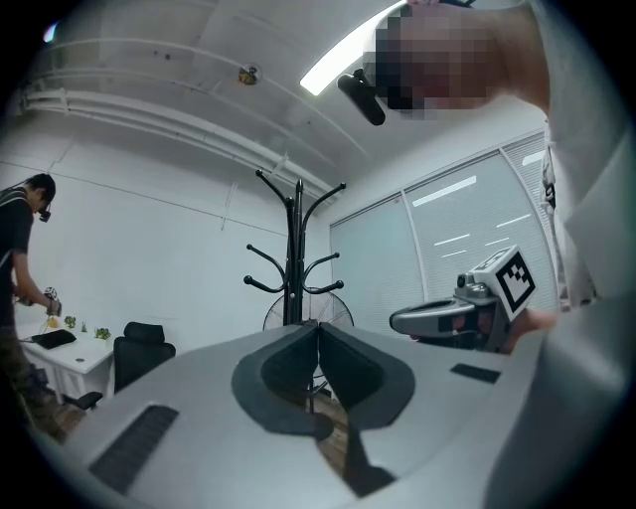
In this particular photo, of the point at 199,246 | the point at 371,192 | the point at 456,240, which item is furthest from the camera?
the point at 371,192

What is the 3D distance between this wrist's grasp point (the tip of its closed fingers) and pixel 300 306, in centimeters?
30.5

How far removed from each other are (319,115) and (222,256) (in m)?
2.213

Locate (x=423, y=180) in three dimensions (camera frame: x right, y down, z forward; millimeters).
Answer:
(1065, -725, 1226)

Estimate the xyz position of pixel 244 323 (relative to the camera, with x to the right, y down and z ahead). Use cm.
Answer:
(-72.6, 71.5, 134.8)

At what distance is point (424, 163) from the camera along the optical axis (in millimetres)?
1268

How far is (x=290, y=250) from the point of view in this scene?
0.424 m

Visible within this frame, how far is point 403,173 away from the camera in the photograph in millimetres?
1437

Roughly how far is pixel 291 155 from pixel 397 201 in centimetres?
164.0

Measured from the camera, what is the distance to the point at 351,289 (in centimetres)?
164.3

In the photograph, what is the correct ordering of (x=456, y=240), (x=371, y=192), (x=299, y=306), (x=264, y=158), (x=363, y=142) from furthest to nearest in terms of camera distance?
1. (x=363, y=142)
2. (x=371, y=192)
3. (x=264, y=158)
4. (x=456, y=240)
5. (x=299, y=306)

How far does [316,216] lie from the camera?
229.7 centimetres

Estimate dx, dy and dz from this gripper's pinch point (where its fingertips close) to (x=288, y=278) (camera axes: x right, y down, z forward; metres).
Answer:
(-0.085, 0.017, 0.291)

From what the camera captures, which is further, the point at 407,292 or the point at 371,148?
the point at 371,148

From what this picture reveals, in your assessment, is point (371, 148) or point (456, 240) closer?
point (456, 240)

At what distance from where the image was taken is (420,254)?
117.5 cm

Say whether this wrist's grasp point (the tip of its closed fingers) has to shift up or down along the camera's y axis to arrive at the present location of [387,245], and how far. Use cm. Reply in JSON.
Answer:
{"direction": "up", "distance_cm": 13.4}

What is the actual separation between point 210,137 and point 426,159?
2246mm

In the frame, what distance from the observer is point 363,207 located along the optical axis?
173.3 cm

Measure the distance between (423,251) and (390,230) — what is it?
41.0cm

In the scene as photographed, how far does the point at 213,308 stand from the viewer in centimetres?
119.7

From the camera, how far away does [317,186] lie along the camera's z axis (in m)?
1.889

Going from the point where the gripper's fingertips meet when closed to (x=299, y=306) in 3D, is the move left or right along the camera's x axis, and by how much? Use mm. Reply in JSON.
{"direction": "left", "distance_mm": 55}

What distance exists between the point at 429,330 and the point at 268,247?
177.5 centimetres

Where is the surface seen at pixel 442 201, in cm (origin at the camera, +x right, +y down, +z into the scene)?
(114.9, -47.3, 109.6)

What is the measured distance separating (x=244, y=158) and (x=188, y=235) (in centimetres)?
97.5

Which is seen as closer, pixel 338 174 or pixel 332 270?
pixel 332 270
